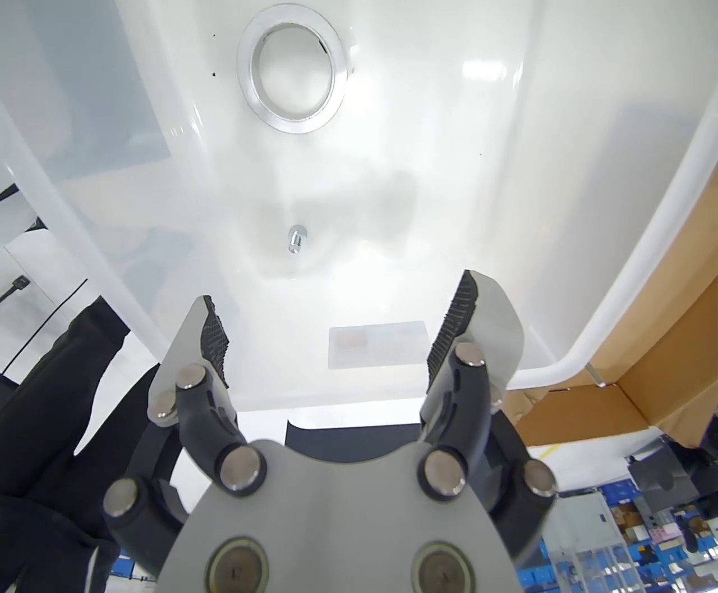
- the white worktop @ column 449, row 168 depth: 16.0 cm.
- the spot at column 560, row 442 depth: 28.8 cm.
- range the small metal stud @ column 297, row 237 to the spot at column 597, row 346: 17.5 cm.
